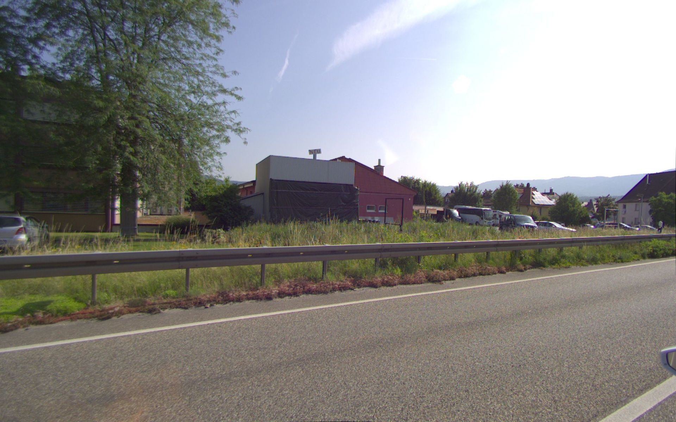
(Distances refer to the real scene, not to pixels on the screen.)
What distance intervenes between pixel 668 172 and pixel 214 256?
97.6 metres

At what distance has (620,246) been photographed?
13674 mm

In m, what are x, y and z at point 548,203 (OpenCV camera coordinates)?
(45.05, -2.11, 75.08)

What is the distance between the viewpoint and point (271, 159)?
74.0ft

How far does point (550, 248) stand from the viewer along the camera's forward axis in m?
11.7

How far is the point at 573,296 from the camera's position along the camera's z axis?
21.6 ft

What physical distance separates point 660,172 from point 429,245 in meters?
94.5

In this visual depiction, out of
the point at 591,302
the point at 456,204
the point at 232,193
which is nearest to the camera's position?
the point at 591,302

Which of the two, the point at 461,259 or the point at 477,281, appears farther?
the point at 461,259

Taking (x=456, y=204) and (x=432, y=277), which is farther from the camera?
(x=456, y=204)

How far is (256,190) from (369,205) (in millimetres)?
11737

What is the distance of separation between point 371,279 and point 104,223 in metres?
25.8

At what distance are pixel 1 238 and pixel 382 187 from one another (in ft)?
85.5

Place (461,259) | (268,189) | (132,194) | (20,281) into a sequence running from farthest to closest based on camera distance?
1. (268,189)
2. (132,194)
3. (461,259)
4. (20,281)

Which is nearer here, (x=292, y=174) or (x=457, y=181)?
(x=292, y=174)

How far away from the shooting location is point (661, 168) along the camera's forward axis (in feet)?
248

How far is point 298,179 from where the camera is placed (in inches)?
920

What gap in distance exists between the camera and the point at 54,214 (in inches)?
967

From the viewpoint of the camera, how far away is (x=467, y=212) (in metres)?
62.4

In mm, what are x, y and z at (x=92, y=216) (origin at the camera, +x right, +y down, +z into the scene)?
(-18213, 239, 25401)

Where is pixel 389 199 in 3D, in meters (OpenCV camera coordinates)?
(4.64, -1.30, 33.14)

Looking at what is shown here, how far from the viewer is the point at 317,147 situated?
23766 millimetres

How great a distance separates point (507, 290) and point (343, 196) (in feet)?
59.5
